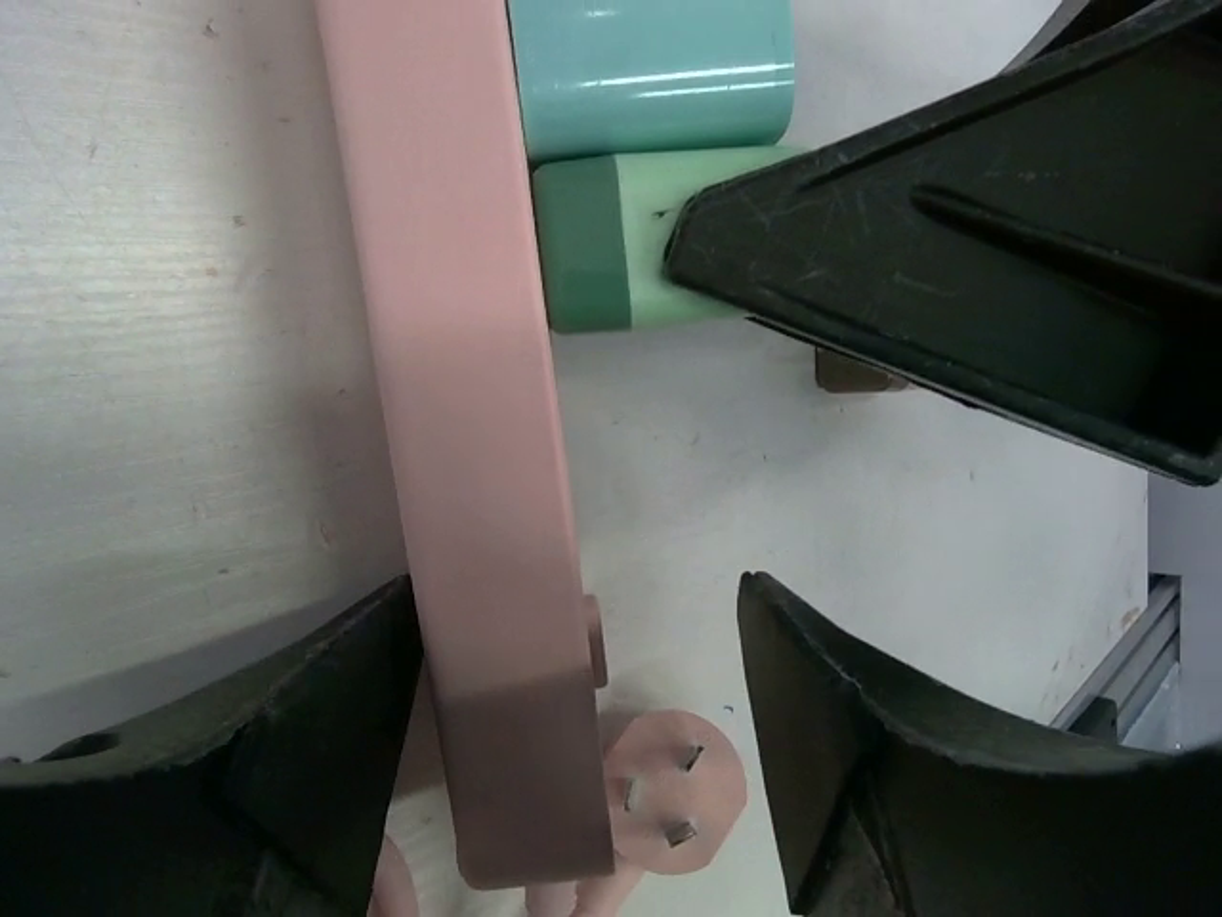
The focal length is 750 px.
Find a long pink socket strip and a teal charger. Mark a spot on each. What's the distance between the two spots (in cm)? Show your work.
Long pink socket strip: at (422, 67), depth ≈ 10.8 cm
Teal charger: at (617, 75), depth ≈ 11.2 cm
Offset across the image ≈ 2.8 cm
Depth offset = 11.2 - 10.8 = 0.4 cm
Total distance = √(offset across the image² + depth offset²) = √(2.8² + 0.4²) = 2.8 cm
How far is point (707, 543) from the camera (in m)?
0.212
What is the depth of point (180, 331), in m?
0.121
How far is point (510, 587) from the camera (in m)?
0.116
